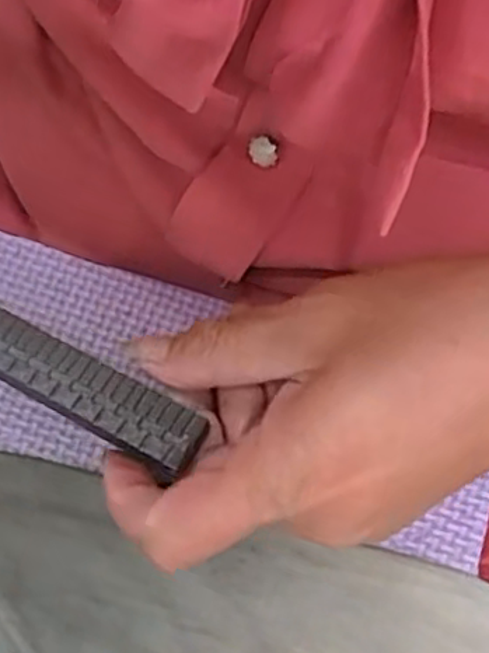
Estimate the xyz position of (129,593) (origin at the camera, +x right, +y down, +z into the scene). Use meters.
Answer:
(-0.033, 0.078, 0.229)

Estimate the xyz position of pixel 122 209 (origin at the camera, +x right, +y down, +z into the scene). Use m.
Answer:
(-0.047, -0.043, 0.321)

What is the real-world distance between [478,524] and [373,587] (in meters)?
0.04

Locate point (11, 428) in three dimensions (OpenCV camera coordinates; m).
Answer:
(-0.072, 0.032, 0.248)

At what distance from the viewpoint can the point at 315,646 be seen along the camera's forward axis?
0.761ft

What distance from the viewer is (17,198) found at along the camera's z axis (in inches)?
15.11

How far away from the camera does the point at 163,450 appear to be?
0.747 ft

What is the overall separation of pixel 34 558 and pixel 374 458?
10.4 cm

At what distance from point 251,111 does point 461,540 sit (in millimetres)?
152

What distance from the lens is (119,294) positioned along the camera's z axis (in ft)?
0.90

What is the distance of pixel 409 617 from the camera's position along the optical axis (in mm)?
240

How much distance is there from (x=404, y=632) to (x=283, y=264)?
12.0cm

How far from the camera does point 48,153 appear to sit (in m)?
0.35

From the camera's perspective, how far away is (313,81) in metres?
0.22

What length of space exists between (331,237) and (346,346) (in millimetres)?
77

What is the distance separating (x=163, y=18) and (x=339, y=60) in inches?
2.12

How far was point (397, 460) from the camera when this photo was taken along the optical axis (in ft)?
0.65

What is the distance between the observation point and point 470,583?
25.0 centimetres
